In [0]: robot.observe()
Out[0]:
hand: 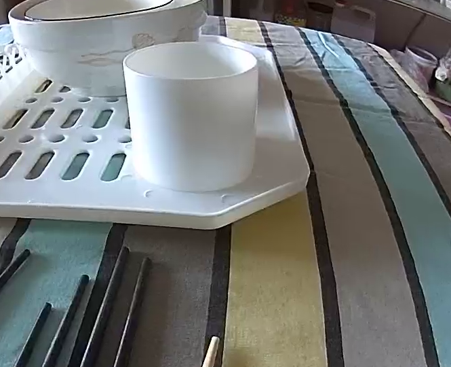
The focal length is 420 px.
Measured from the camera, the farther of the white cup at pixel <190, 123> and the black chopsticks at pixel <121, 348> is the white cup.
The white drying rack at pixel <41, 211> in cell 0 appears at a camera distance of 19 cm.
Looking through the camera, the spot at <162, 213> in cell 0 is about 18 cm away.
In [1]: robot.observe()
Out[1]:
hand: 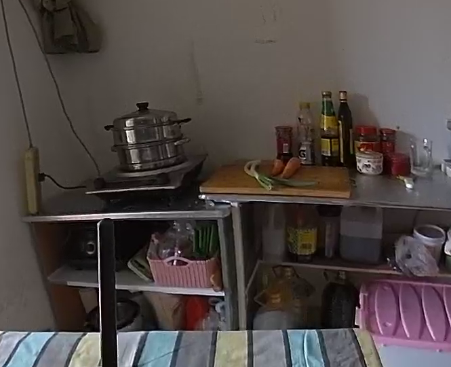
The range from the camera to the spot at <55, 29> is 153 cm.
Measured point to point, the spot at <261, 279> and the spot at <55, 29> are 126 cm apart.
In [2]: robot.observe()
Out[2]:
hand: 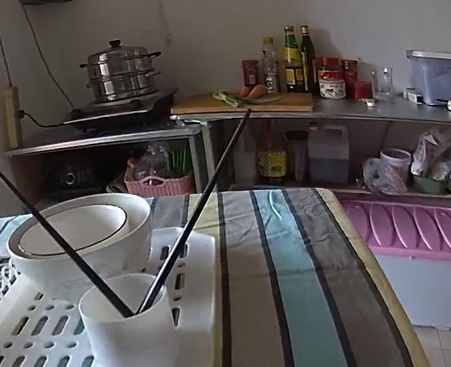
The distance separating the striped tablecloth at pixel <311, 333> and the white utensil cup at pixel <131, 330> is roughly 16 cm.
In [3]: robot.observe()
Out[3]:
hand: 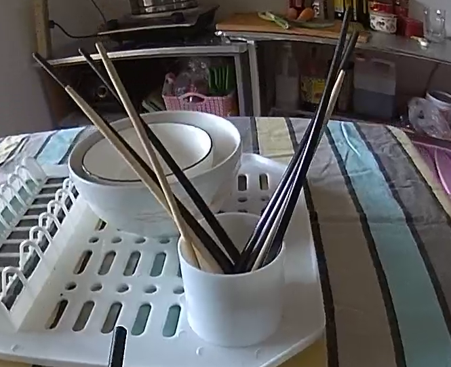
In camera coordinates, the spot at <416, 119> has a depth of 142 cm.
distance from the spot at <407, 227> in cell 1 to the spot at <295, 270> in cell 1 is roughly 48 cm
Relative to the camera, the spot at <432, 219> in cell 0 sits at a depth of 24 cm.
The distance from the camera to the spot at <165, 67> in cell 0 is 23 cm.
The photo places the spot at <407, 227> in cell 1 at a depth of 148 cm.
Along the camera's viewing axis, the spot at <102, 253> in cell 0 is 19 cm out.
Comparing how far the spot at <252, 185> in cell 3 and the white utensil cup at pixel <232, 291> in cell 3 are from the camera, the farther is the spot at <252, 185> in cell 3.
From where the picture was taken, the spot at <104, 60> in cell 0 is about 26 cm away.
